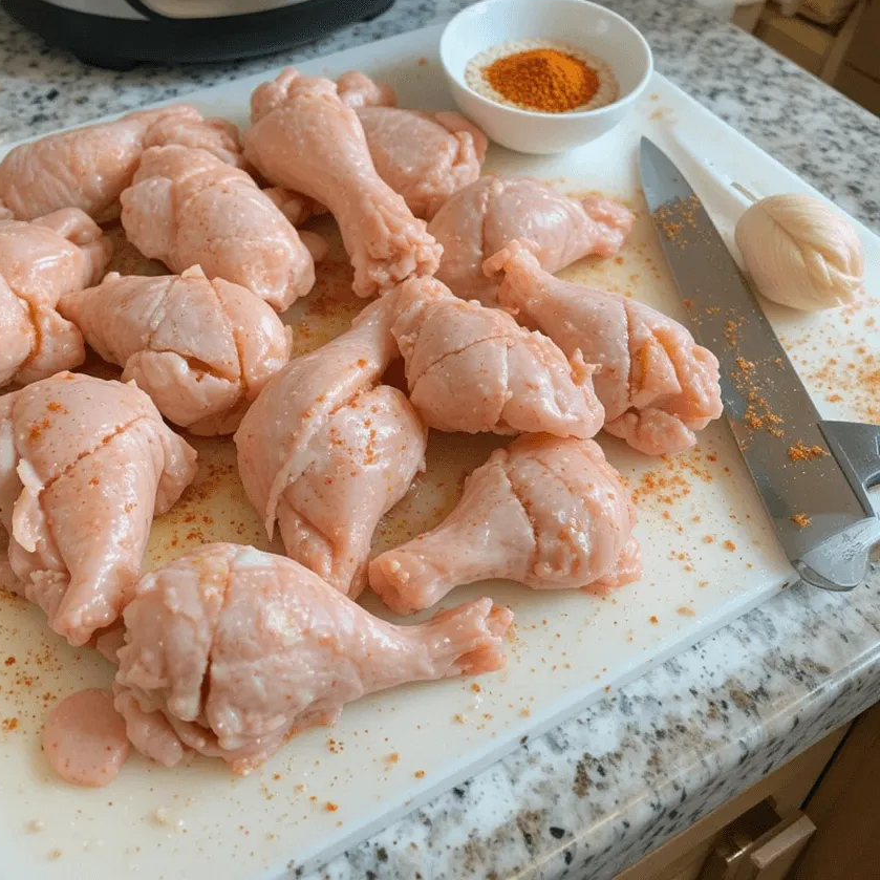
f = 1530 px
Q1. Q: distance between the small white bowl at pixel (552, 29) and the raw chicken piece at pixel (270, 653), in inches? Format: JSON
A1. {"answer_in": 13.7}

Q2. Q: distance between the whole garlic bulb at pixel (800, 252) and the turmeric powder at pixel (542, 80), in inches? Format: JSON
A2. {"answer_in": 5.6}

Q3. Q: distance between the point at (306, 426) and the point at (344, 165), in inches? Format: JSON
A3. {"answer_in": 5.3}

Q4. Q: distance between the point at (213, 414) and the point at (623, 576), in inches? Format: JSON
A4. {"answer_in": 6.2}

